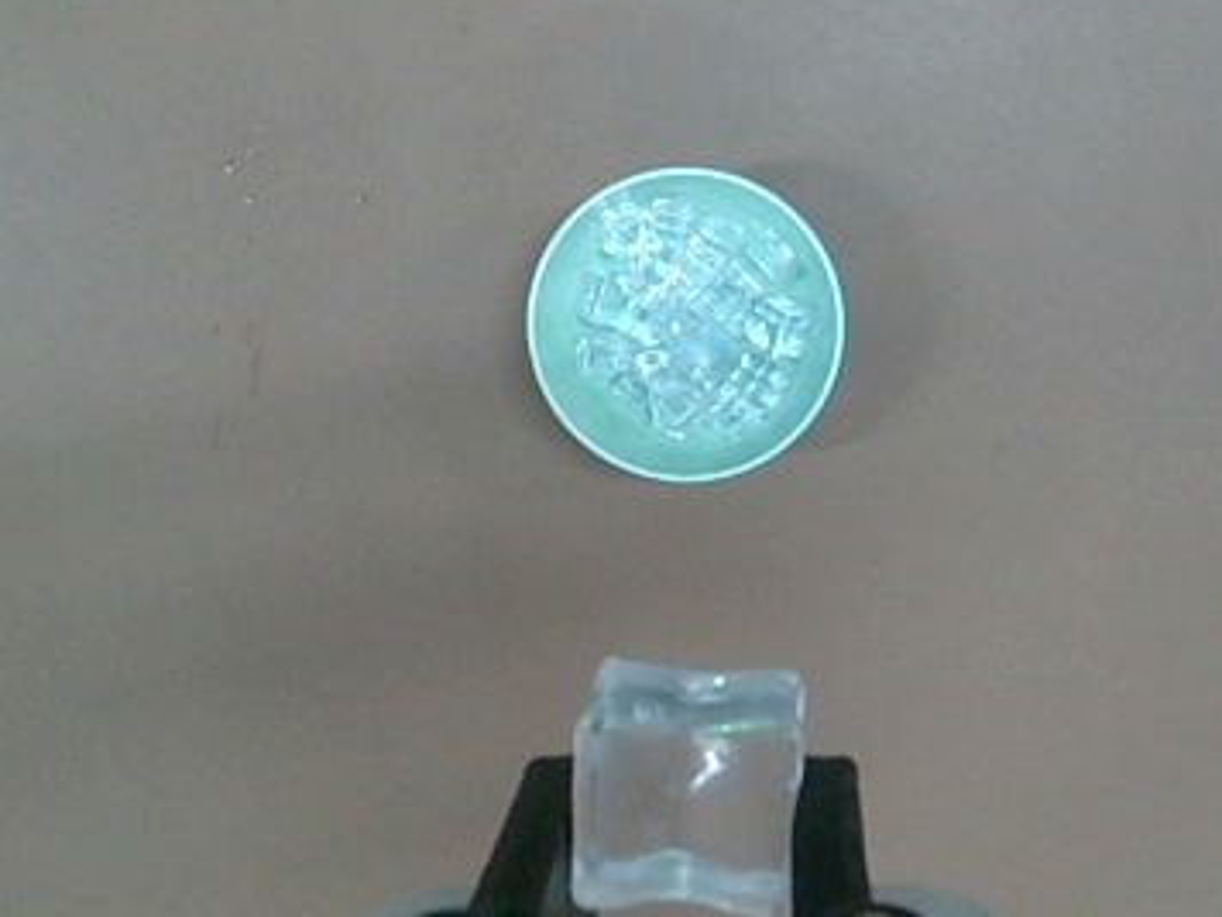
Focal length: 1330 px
Prompt: distance camera the bowl
[centimetres]
Response: about 59.4 cm

Prompt: Any idea how wide the bowl is, in centimetres?
Response: about 13.9 cm

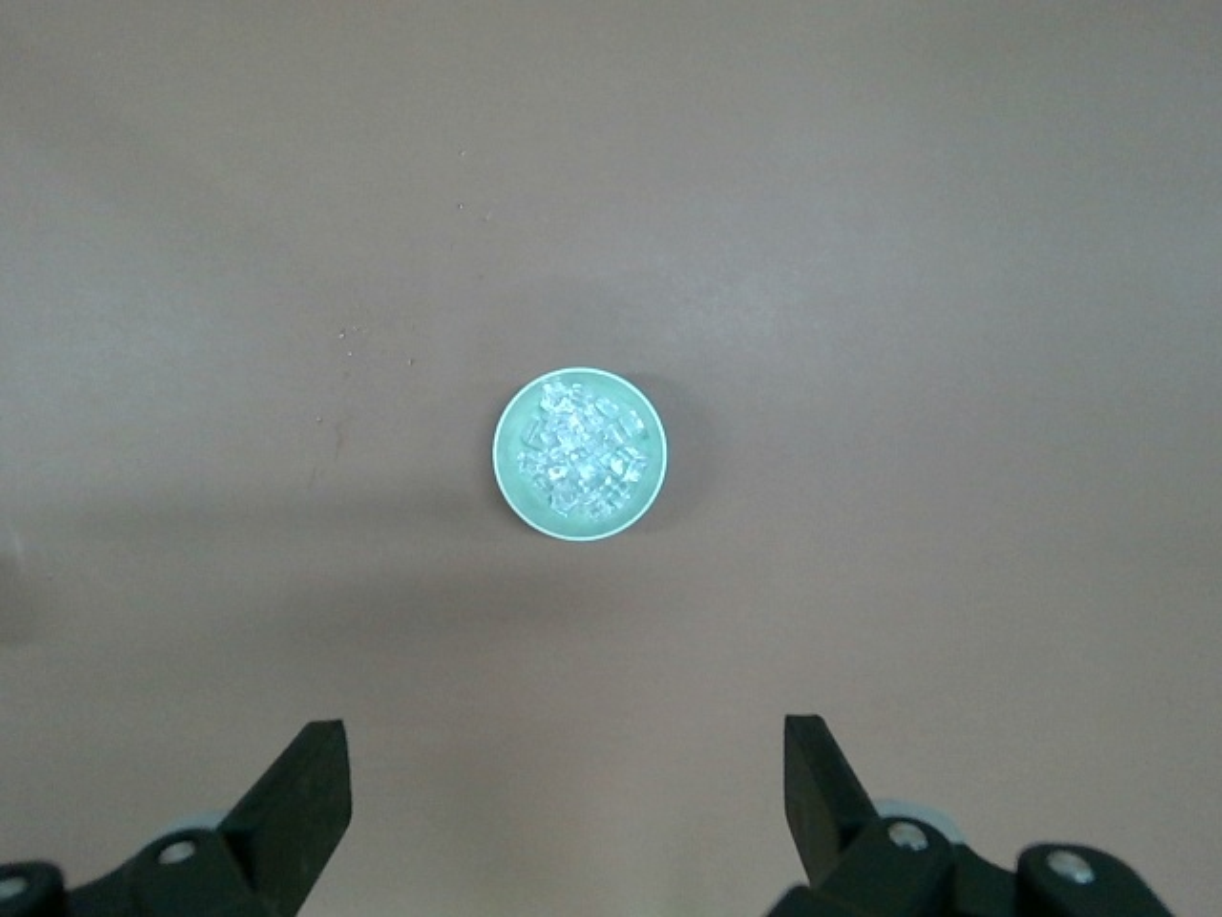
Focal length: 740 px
Prompt: distance camera the bowl
[centimetres]
Response: about 59.9 cm

Prompt: Any idea how wide the ice is, in centimetres?
Response: about 10.2 cm

